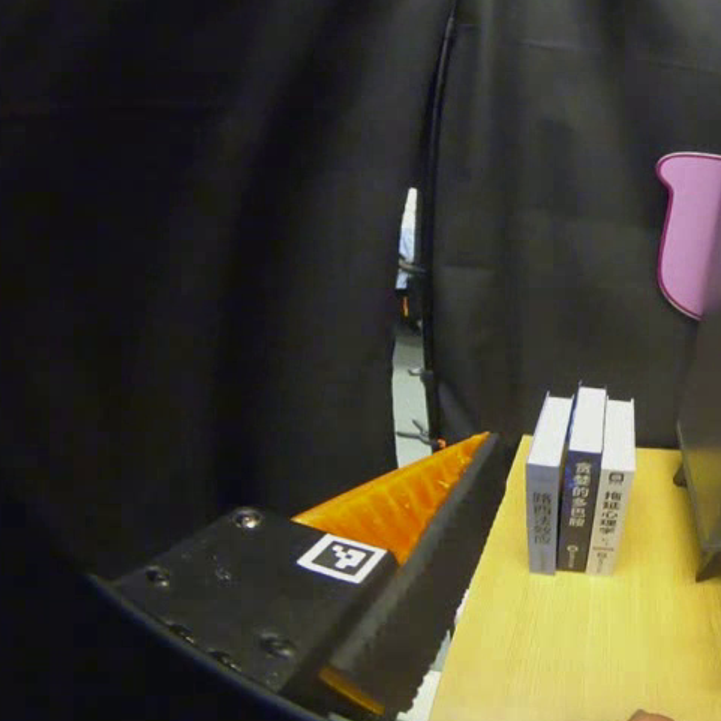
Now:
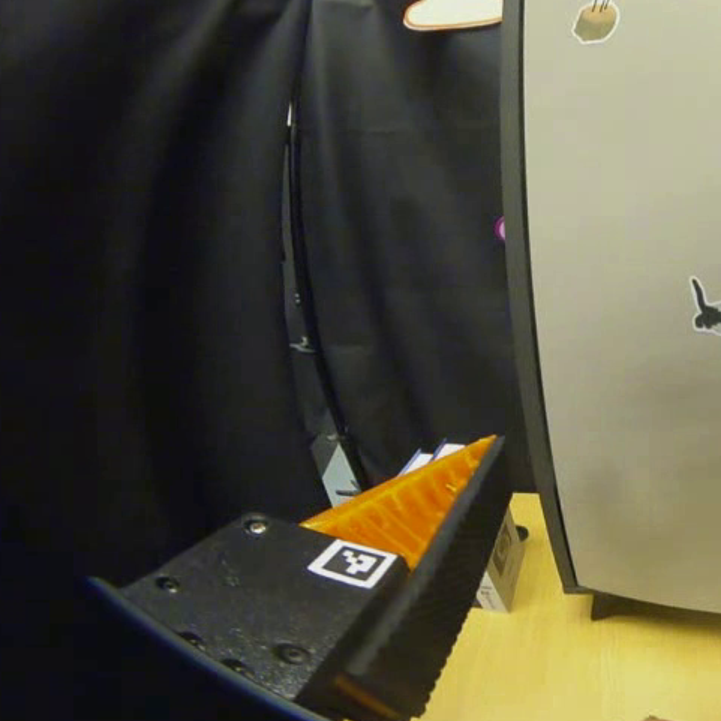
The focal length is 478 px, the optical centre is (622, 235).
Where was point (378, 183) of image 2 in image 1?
[538, 100]
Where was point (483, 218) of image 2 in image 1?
[641, 152]
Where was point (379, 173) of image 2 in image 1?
[541, 90]
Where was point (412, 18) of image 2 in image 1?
out of view
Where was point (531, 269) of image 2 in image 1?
out of view
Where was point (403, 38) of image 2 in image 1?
out of view
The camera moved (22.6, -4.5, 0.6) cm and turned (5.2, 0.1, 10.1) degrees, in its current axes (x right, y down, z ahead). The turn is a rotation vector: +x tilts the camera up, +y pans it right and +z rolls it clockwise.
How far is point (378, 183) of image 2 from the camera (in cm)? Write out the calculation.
Same point in image 1: (538, 100)
Lens distortion: too large to triangulate
Depth ~ 67.8 cm
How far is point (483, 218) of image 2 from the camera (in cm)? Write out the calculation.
Same point in image 1: (641, 152)
Lens distortion: too large to triangulate
Depth ~ 70.3 cm
